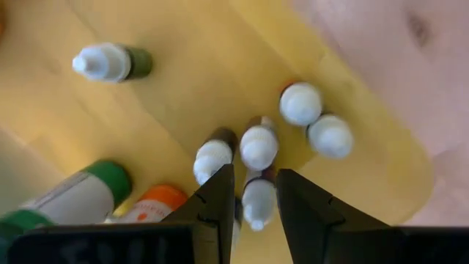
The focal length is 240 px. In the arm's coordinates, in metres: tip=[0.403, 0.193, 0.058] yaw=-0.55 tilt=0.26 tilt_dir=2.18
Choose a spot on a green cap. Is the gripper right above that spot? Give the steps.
Green cap: pixel (113, 178)
Spot straight below the gripper: (258, 174)
Gap right in the image ≈ -0.098 m
Gap up in the image ≈ -0.019 m
Image right, in the arm's axes = (cos(yaw), sin(yaw)) = (cos(-0.55), sin(-0.55)) = (0.853, -0.523)
Image up, in the arm's axes = (-sin(yaw), cos(yaw)) = (0.523, 0.853)
Move = gap right × image right + gap up × image up = -0.098 × (0.853, -0.523) + (-0.019) × (0.523, 0.853) = (-0.094, 0.035) m
Target = tip + move = (0.403, 0.193) + (-0.094, 0.035) = (0.309, 0.228) m
Distance to move = √((-0.094)² + 0.035²) = 0.100 m
Lined up (within 0.02 m)? 0.100 ≥ 0.02, so no
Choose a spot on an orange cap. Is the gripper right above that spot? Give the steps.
Orange cap: pixel (158, 202)
Spot straight below the gripper: (258, 174)
Gap right in the image ≈ -0.063 m
Gap up in the image ≈ -0.029 m
Image right, in the arm's axes = (cos(yaw), sin(yaw)) = (cos(-0.55), sin(-0.55)) = (0.853, -0.523)
Image up, in the arm's axes = (-sin(yaw), cos(yaw)) = (0.523, 0.853)
Move = gap right × image right + gap up × image up = -0.063 × (0.853, -0.523) + (-0.029) × (0.523, 0.853) = (-0.069, 0.008) m
Target = tip + move = (0.403, 0.193) + (-0.069, 0.008) = (0.334, 0.201) m
Distance to move = √((-0.069)² + 0.008²) = 0.069 m
Lined up (within 0.02 m)? 0.069 ≥ 0.02, so no
